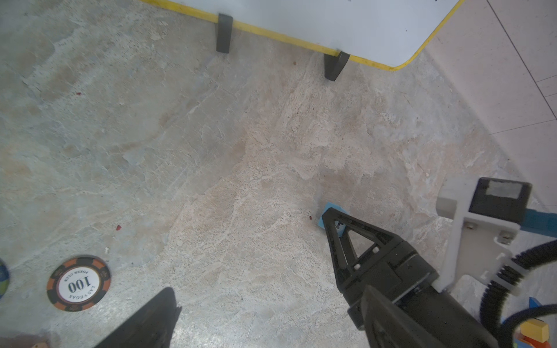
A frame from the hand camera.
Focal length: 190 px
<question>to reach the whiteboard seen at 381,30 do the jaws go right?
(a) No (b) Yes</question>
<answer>(b) Yes</answer>
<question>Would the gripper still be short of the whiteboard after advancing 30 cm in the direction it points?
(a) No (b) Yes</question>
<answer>(a) No</answer>
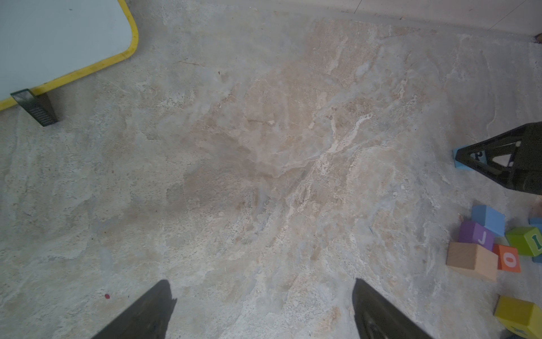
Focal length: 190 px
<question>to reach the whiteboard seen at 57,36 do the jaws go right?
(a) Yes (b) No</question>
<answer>(b) No</answer>
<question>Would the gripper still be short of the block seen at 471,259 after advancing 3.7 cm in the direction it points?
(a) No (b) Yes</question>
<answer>(b) Yes</answer>
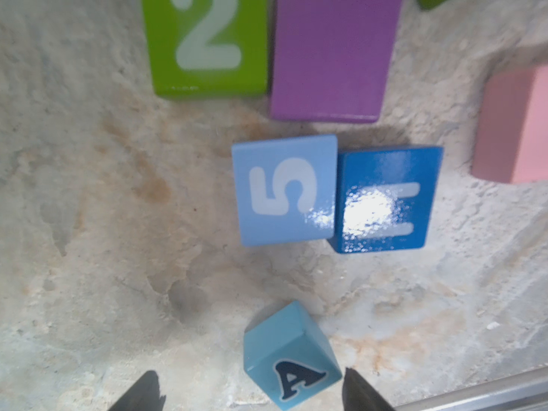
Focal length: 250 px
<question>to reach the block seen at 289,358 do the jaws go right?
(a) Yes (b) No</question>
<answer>(a) Yes</answer>
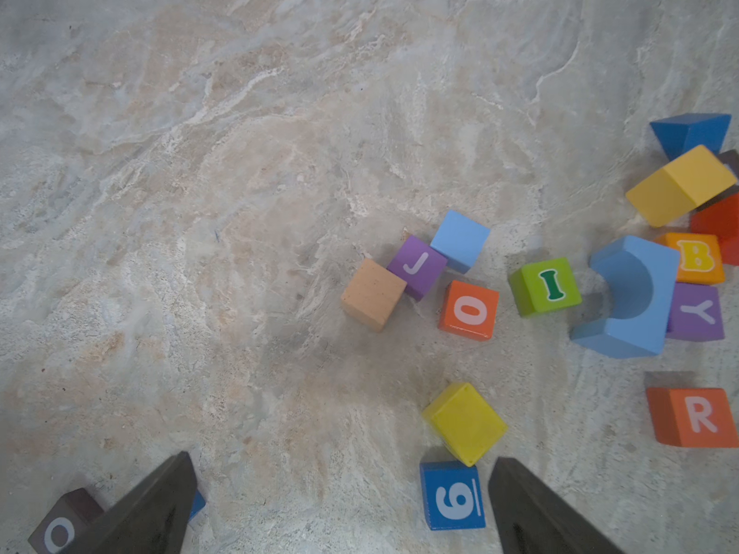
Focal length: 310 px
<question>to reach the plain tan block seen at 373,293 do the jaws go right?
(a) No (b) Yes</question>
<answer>(b) Yes</answer>
